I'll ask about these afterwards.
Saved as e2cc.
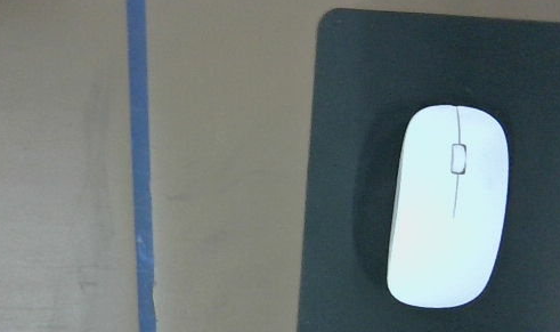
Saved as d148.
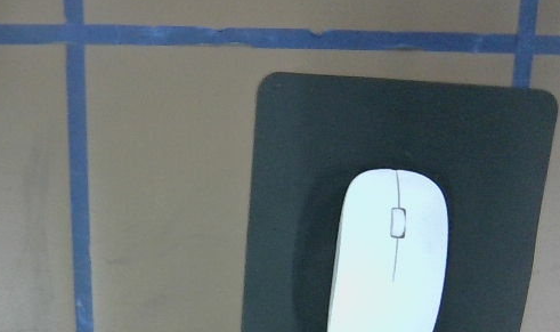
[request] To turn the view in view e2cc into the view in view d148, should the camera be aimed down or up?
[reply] up
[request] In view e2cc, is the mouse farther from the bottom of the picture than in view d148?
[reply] yes
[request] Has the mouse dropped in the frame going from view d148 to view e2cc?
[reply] no
